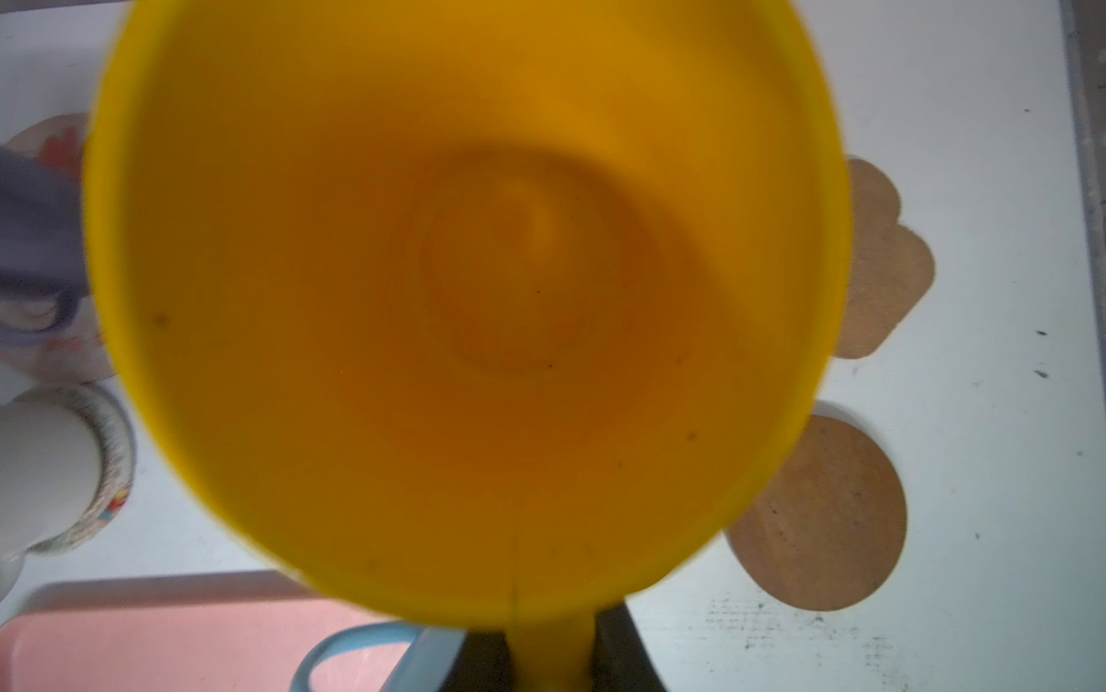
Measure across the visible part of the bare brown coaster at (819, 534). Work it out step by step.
Actual size ~ 10.6 cm
Opposite edges: (774, 597), (882, 452)
Size in the image = sqrt((882 - 774)**2 + (597 - 452)**2) = 181 px
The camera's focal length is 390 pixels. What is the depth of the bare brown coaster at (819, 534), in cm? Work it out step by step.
Depth = focal length * actual size / size in the image = 390 * 10.6 / 181 = 22.8 cm
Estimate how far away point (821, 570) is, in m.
0.237
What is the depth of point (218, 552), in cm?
25.9
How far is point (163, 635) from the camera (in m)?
0.254
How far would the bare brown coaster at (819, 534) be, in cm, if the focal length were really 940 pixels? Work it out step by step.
Depth = focal length * actual size / size in the image = 940 * 10.6 / 181 = 55.0 cm
